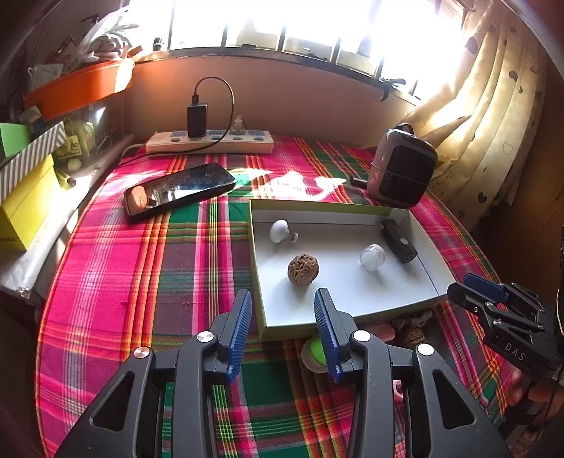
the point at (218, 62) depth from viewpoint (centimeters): 37.0
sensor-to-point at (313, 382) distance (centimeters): 14.8
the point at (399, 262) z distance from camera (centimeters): 25.8
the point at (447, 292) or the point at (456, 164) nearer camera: point at (447, 292)
